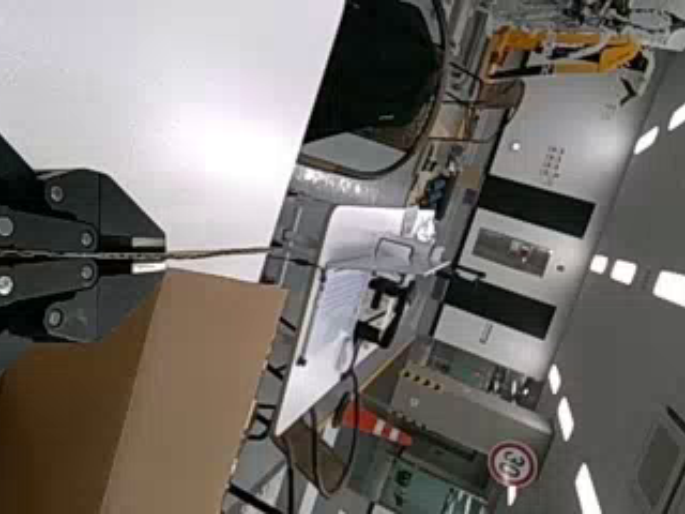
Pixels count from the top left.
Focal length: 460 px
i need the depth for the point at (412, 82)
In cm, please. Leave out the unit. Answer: 111
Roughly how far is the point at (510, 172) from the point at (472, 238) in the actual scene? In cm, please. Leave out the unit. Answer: 153
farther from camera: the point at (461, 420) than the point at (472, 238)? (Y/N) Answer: N
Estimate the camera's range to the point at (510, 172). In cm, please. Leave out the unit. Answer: 918
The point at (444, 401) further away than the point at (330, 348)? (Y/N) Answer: Y
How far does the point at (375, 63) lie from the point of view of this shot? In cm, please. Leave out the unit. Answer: 111
